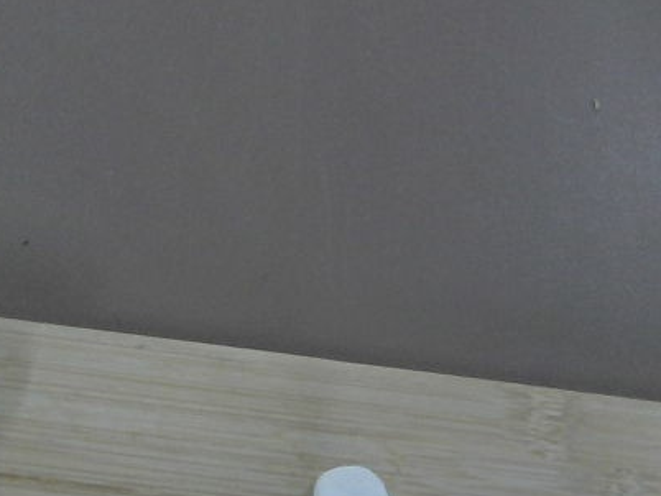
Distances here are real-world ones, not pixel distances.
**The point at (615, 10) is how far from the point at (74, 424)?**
22.6 centimeters

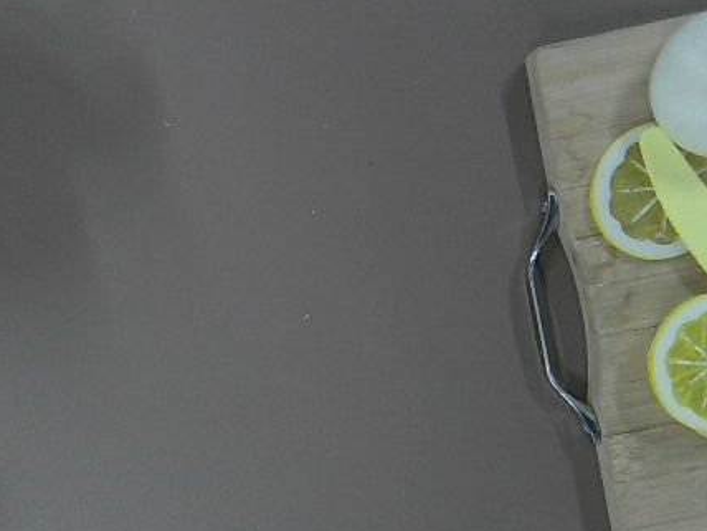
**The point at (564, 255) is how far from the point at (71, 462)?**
25.2 centimeters

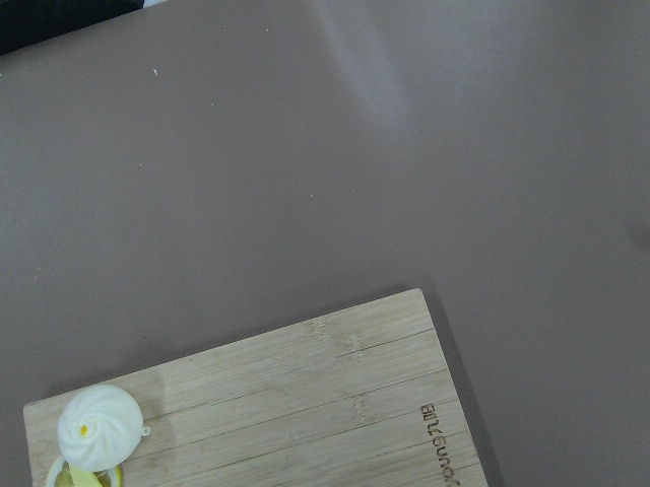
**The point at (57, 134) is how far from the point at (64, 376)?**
22.5 centimeters

